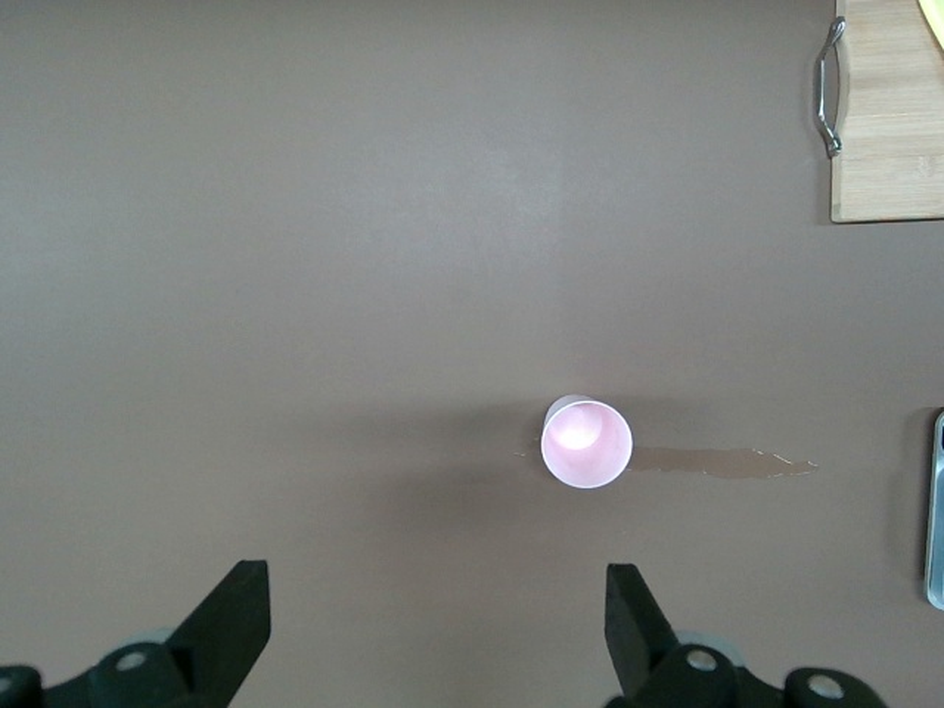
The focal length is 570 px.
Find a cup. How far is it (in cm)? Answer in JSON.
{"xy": [584, 438], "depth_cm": 56.0}
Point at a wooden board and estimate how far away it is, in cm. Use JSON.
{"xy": [890, 124], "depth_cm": 51.0}
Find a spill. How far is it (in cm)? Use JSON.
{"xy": [742, 463], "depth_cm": 56.6}
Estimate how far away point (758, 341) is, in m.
0.550
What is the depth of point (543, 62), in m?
0.523
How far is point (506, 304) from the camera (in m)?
0.554
